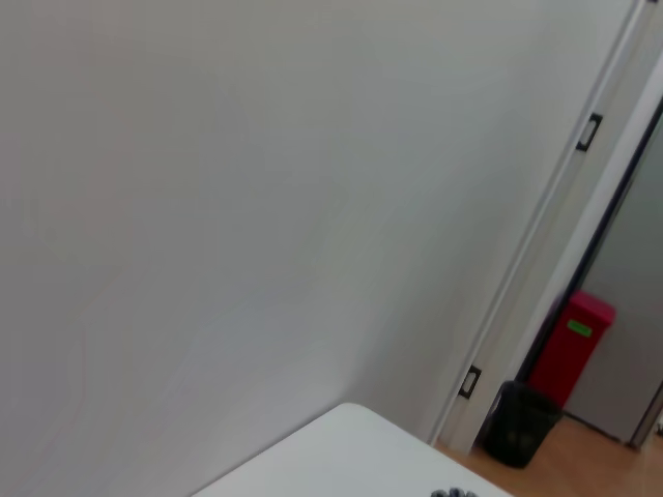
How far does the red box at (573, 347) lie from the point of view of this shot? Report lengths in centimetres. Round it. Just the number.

269

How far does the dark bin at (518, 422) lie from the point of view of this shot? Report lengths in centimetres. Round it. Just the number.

243

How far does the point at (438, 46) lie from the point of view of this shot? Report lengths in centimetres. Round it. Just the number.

55

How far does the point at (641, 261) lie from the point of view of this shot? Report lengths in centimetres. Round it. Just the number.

271

